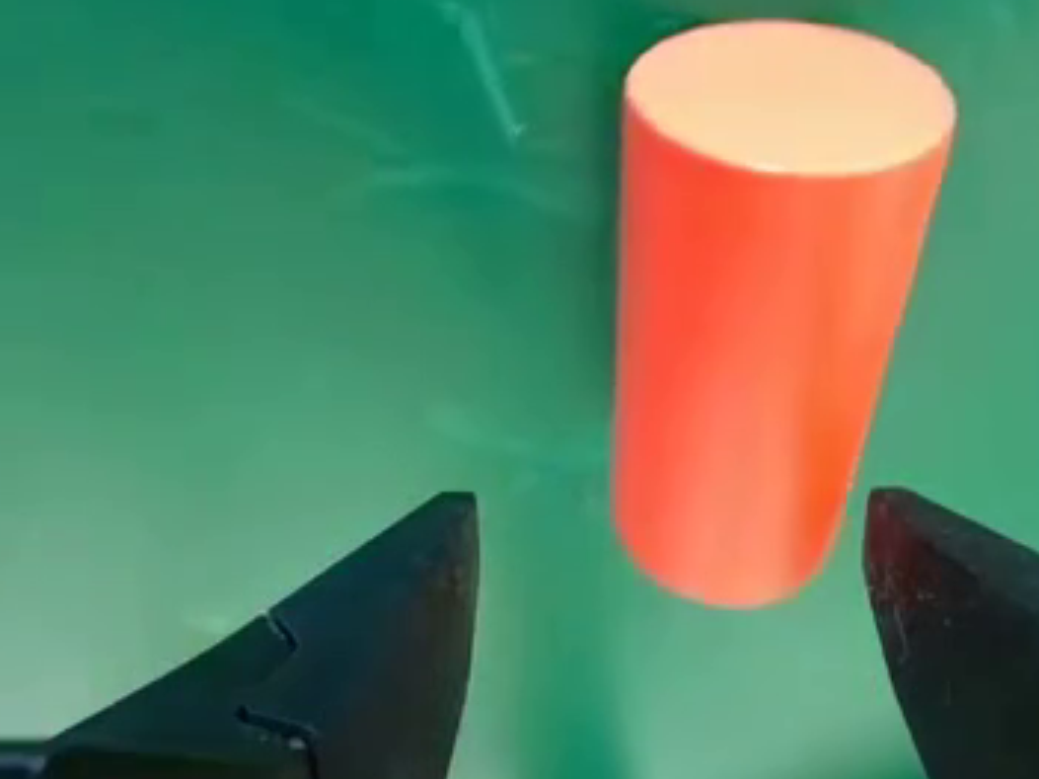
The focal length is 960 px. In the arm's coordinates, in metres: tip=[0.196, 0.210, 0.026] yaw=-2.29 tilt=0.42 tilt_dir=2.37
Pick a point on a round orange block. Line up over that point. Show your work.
Round orange block: pixel (774, 297)
Where the gripper would land: (695, 491)
Offset right in the image ≈ 0.005 m
Offset up in the image ≈ 0.027 m
Image right, in the arm's axes = (cos(yaw), sin(yaw)) = (cos(-2.29), sin(-2.29)) = (-0.659, -0.752)
Image up, in the arm's axes = (-sin(yaw), cos(yaw)) = (0.752, -0.659)
Move = offset right × image right + offset up × image up = 0.005 × (-0.659, -0.752) + 0.027 × (0.752, -0.659) = (0.017, -0.022) m
Target = tip + move = (0.196, 0.210) + (0.017, -0.022) = (0.213, 0.188) m
Length of the move = √(0.017² + (-0.022)²) = 0.028 m
Already lined up (within 0.02 m)? 0.028 ≥ 0.02, so no
